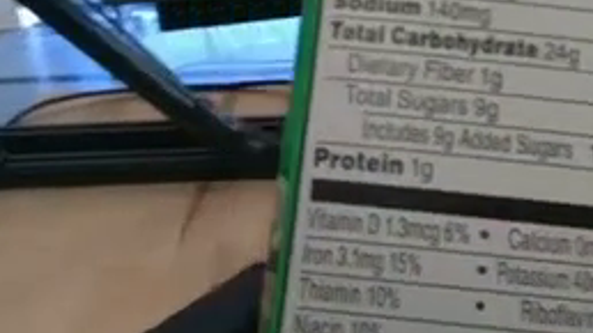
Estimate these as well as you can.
Of point (60,329) and point (362,173), the one farther from the camera is point (60,329).
Comparing point (208,127) and point (334,115), the smaller distance from the camera belongs to point (334,115).
In camera coordinates, point (433,132) has a depth of eight centimetres.
Measured from the camera, point (366,187) is eight centimetres away.
Relative to the camera, point (334,157) sits at a depth of eight centimetres.
